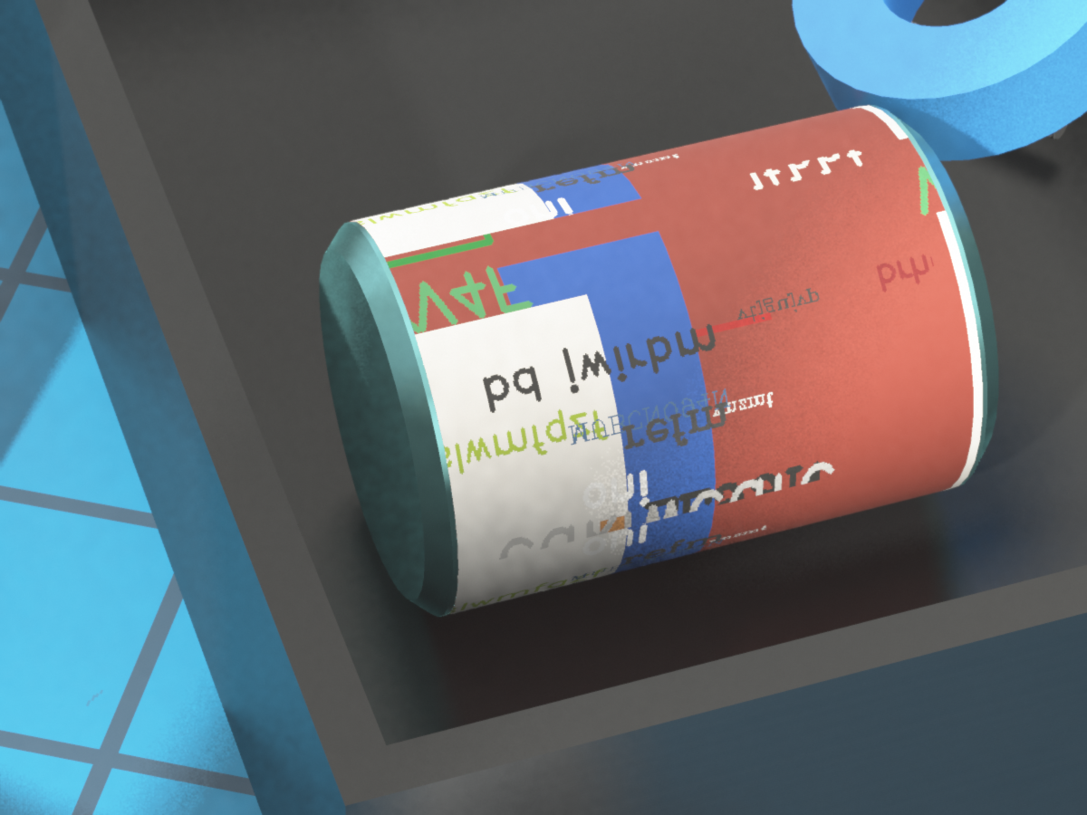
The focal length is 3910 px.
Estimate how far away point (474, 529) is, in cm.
68.6
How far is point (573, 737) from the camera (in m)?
0.616
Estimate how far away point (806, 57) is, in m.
0.843
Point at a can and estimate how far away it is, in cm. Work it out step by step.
Location: (658, 356)
Edge pixels: (339, 431), (986, 285)
Span in pixels = √((986 - 339)² + (431 - 285)²) = 663 px
Real span ≈ 12.6 cm
Distance from the camera = focal length × real span / span in pixels = 3910 × 12.6 / 663 = 74.3 cm
